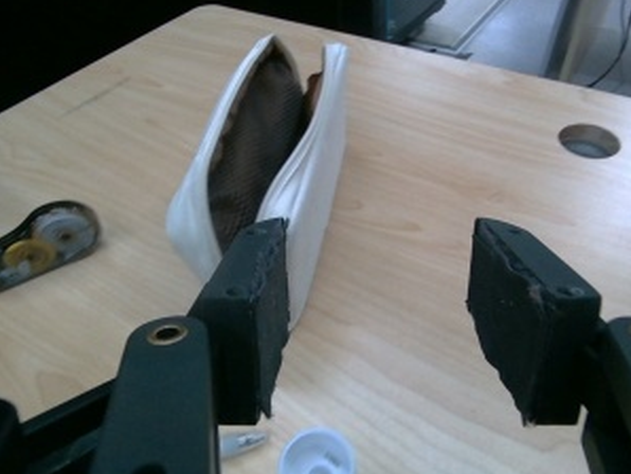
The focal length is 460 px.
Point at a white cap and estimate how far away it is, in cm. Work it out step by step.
Location: (318, 453)
Edges: (282, 453), (352, 453)
Size in pixels = 352 − 282 = 70 px
Real size ≈ 2.4 cm
Depth = focal length × real size ÷ size in pixels = 460 × 2.4 ÷ 70 = 15.8 cm
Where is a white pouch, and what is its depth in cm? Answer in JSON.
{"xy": [263, 170], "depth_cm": 30.0}
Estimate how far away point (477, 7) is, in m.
2.046
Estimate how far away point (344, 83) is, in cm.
33.4
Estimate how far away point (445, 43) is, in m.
1.835
